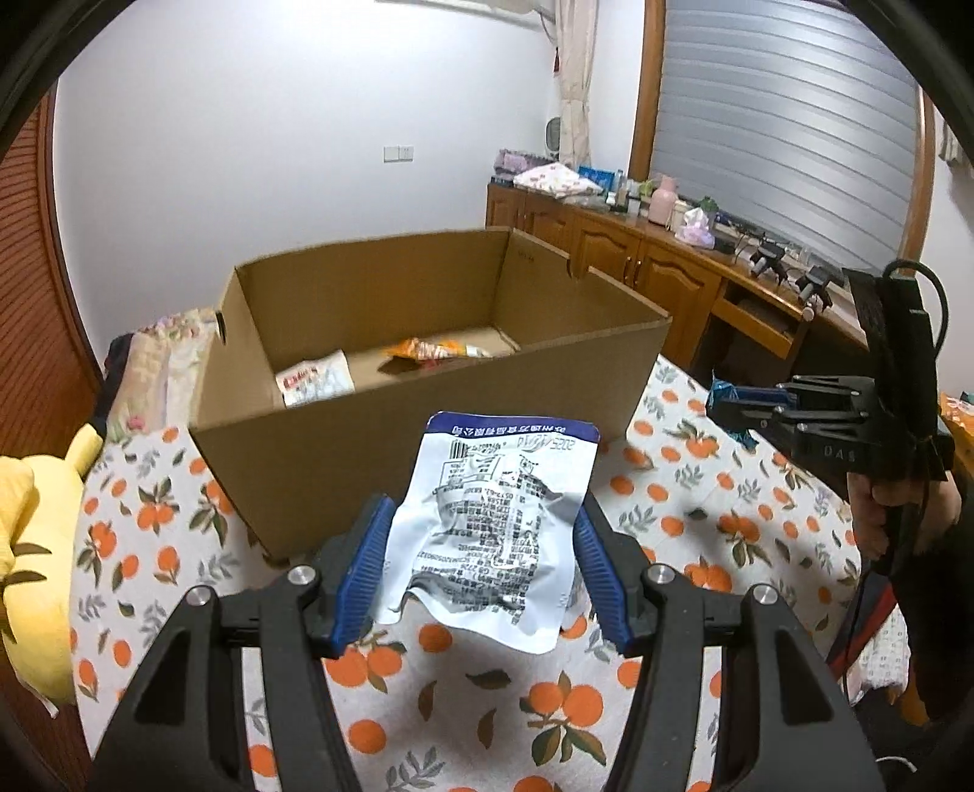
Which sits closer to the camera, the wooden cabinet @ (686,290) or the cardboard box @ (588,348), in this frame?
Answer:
The cardboard box.
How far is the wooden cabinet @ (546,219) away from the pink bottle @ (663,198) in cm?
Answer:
62 centimeters.
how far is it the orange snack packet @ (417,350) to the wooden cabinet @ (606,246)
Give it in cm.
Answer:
141 centimeters.
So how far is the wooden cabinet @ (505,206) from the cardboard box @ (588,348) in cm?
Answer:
208 centimeters.
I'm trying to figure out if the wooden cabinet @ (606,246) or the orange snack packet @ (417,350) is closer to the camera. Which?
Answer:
The orange snack packet.
